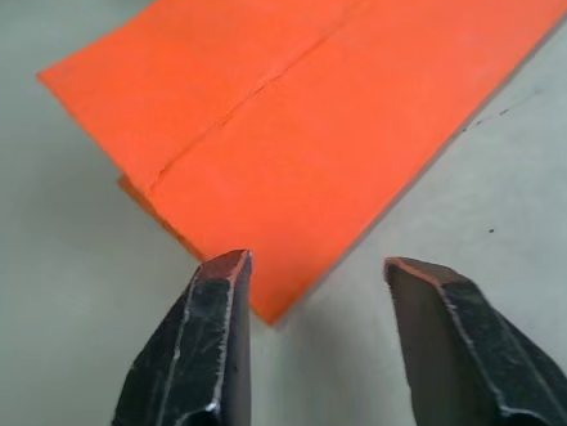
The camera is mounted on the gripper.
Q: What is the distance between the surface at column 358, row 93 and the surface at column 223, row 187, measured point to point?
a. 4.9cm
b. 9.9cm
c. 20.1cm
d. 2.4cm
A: a.
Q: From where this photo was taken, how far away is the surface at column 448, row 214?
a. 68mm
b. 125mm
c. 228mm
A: b.
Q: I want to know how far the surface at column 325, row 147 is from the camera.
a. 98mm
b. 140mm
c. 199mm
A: b.
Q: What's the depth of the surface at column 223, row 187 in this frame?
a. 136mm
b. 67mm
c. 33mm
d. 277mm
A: a.
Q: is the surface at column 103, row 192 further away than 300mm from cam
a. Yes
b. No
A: b.
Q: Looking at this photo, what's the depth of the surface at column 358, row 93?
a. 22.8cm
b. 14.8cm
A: b.
